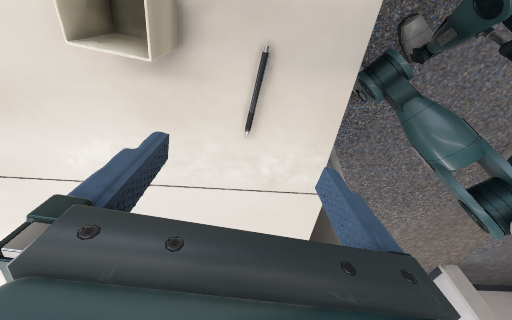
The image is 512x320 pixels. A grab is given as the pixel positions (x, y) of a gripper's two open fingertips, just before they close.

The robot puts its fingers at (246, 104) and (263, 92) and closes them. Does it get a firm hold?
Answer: No

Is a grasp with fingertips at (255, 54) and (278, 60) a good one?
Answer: No

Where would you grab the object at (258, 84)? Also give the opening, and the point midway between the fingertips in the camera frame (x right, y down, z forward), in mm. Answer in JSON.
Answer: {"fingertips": [[244, 88], [266, 102]], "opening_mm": 39, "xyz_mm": [0, -96, 314]}

